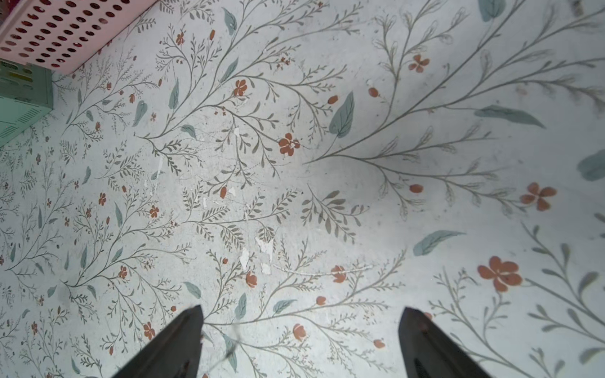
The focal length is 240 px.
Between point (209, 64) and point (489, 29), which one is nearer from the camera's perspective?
point (489, 29)

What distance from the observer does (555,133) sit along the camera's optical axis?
13.7cm

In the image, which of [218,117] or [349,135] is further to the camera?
[218,117]

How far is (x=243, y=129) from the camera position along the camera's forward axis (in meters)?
0.240

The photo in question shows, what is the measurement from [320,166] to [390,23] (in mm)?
114

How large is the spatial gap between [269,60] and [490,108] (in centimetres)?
18.2

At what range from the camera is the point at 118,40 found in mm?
338

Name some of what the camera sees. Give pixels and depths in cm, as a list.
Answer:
- floral table (343, 158): 19.3 cm
- pink basket (62, 19): 28.1 cm

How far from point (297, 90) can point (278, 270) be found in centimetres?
15.0

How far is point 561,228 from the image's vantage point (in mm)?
134

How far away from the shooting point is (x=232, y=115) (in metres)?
0.247

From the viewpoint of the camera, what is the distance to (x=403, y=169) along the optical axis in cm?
17.3

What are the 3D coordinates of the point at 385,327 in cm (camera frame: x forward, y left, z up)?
(17.4, -5.9, -9.2)

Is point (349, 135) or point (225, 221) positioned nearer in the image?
point (349, 135)

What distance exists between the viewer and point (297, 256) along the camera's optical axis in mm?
207

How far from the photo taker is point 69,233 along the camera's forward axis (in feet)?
1.247

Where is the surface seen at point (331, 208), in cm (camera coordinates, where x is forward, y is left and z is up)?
(19.6, -2.3, -1.4)

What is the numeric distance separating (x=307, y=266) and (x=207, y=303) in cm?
12.1
